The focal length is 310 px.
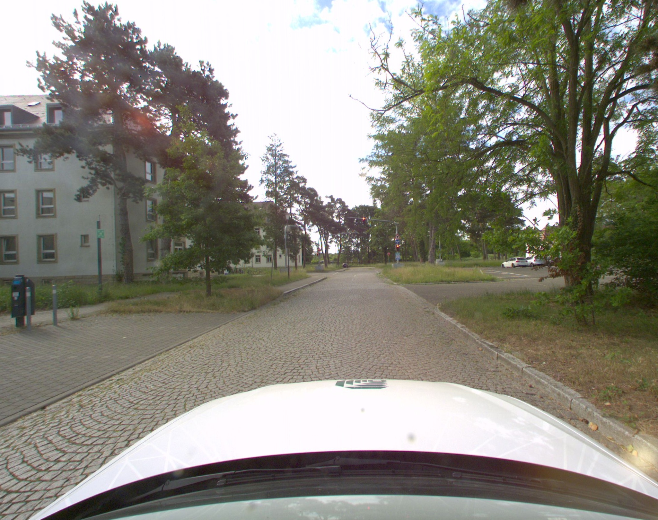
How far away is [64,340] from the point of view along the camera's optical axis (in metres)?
7.63

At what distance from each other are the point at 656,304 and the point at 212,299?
1412 centimetres

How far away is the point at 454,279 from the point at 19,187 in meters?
33.1

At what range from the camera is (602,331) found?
4.97 meters

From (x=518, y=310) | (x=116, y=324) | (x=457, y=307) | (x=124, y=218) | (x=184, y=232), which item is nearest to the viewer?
(x=518, y=310)

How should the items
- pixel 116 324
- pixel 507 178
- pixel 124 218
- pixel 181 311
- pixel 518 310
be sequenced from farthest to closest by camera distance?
pixel 124 218 → pixel 181 311 → pixel 116 324 → pixel 507 178 → pixel 518 310

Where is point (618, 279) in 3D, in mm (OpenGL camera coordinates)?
(6929, -470, -6800)

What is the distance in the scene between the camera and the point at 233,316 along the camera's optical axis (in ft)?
33.7

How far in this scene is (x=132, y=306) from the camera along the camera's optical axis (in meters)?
11.5

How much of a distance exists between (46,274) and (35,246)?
7.42ft

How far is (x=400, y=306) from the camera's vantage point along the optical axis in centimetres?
1030

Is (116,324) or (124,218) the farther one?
(124,218)

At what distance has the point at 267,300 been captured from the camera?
1306 cm

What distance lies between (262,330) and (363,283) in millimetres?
15029

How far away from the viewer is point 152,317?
34.5 ft

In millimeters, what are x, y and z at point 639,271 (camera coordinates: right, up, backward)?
(7262, -276, -6619)

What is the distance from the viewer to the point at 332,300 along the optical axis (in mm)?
12196

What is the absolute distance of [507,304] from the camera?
7.66 m

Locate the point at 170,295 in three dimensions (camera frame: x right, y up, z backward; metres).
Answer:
(-7.33, -1.67, -15.36)

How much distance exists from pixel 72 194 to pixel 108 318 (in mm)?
20720

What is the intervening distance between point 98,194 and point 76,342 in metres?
22.6

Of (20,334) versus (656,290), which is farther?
(20,334)

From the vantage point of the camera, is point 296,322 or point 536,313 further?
point 296,322
